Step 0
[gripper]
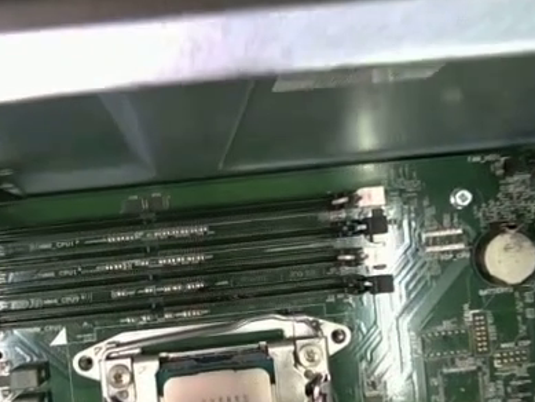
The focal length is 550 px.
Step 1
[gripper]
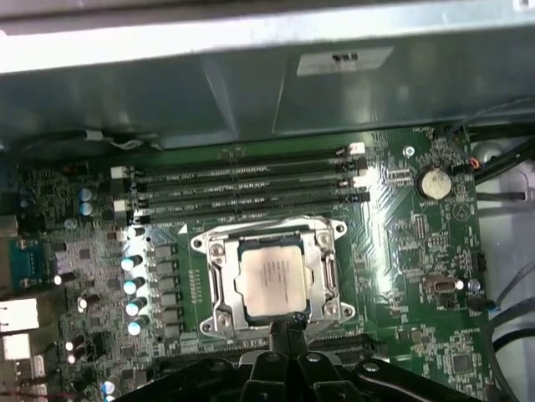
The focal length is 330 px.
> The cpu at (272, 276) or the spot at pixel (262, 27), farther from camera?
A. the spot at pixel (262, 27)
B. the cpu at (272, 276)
B.
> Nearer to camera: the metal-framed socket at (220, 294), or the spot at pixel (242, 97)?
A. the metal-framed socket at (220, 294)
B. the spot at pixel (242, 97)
B.
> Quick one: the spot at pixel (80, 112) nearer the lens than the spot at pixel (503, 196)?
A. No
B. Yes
B.
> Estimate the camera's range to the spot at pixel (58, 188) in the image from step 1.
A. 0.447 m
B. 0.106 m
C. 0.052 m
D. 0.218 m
D.
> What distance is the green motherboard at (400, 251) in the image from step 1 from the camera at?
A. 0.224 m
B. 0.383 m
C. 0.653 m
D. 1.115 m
A.
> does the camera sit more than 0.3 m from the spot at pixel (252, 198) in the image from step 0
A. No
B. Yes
A.
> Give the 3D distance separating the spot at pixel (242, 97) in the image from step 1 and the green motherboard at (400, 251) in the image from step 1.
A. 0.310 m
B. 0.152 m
B.
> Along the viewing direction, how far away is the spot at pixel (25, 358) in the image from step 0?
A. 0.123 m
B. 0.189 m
B.
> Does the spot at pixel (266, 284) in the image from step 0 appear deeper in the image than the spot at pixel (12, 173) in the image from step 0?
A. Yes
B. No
A.
